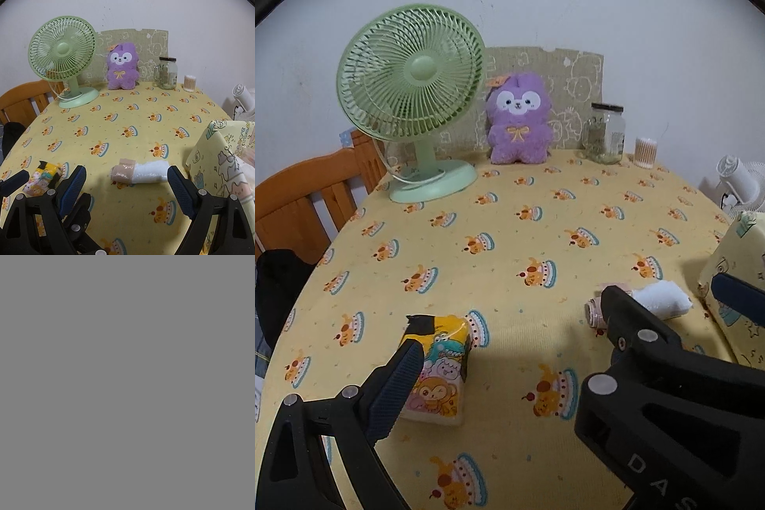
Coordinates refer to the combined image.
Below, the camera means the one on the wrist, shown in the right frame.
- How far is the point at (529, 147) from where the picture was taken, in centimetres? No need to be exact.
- 46 cm.
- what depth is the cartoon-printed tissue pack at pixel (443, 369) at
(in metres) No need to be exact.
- 0.13 m.
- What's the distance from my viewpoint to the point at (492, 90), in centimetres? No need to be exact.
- 46 cm.
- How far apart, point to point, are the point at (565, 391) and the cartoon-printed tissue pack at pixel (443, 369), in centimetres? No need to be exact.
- 8 cm.
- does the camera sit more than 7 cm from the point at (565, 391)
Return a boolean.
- True
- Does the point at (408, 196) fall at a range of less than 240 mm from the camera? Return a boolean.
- False
